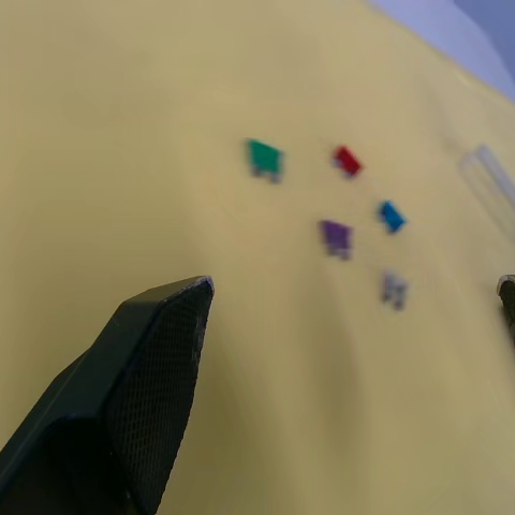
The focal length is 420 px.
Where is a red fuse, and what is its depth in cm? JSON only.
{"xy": [343, 158], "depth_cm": 25.5}
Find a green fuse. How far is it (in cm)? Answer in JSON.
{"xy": [267, 158], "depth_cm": 20.8}
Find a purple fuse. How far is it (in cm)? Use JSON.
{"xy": [336, 233], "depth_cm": 22.0}
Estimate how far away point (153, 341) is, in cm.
6.8
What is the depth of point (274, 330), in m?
0.164
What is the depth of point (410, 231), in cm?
27.3
